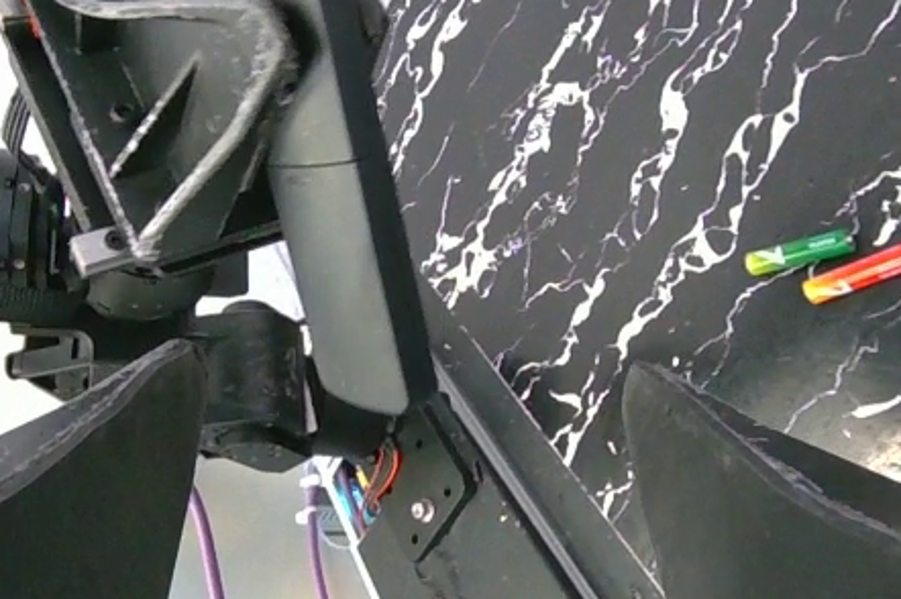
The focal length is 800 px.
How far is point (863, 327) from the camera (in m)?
0.313
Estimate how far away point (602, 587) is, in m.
0.388
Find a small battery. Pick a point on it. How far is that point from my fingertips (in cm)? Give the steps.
Where the fingertips would meet: at (408, 388), depth ~ 14.9 cm
Small battery: at (802, 253), depth ~ 32.9 cm
Ahead = object depth - fingertip depth = 32.9 - 14.9 = 18.0 cm
Right of the fingertips ~ 16.1 cm
Down from the fingertips ~ -3.2 cm
Straight-line distance = sqrt(ahead**2 + right**2 + down**2) = sqrt(18.0**2 + 16.1**2 + (-3.2)**2) = 24.4 cm
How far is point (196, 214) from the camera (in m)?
0.186
